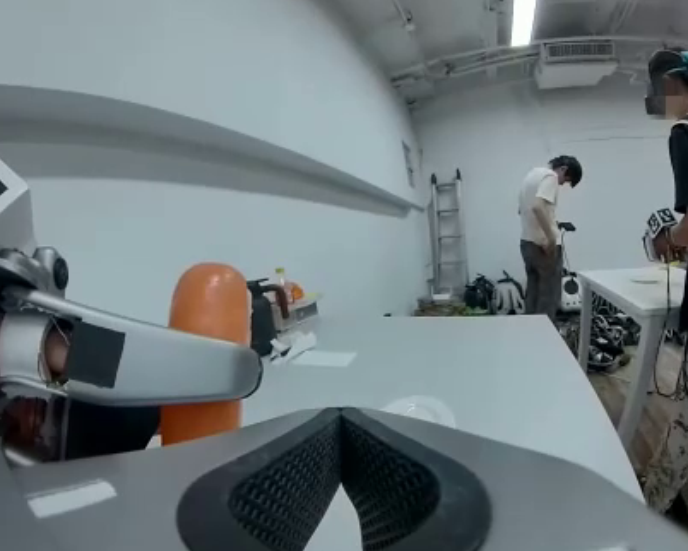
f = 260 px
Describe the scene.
A gripper is over a white table in a white-walled room, with a rounded orange object held at the left. In the background, one person stands looking down near a ladder, and another wearing a headset is at the right edge. Bags and cables lie on the floor near a second white table.
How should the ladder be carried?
Folded, with a firm grip.
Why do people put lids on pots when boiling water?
A lid traps heat, so the water boils faster.
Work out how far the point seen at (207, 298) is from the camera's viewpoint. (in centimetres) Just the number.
12.4
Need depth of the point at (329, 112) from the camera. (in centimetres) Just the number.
135.5
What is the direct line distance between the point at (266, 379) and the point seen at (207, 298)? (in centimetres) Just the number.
51.4
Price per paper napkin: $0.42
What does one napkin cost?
One paper napkin costs $0.42.
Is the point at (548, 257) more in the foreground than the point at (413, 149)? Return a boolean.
True
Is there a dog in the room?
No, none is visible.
